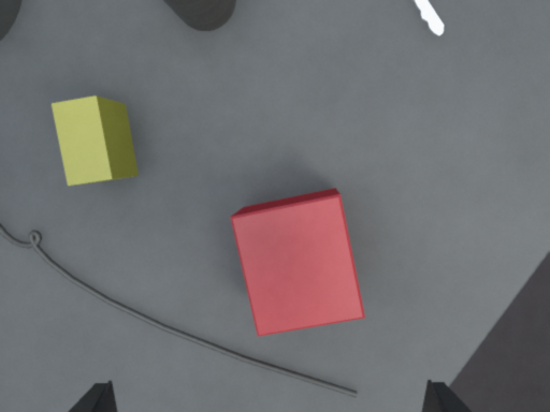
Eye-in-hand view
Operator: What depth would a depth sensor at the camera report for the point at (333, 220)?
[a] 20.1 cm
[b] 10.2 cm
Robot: [a]
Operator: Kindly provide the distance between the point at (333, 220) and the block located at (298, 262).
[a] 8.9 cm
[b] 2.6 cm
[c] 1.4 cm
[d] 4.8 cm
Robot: [b]
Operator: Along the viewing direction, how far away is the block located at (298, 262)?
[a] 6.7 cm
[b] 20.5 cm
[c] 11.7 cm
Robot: [b]
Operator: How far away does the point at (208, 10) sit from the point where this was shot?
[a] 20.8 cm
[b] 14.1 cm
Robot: [a]
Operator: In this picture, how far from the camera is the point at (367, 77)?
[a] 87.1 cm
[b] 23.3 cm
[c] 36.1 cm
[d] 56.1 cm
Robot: [b]
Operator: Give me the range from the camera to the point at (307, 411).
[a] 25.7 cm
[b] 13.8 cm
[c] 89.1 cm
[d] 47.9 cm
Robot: [a]
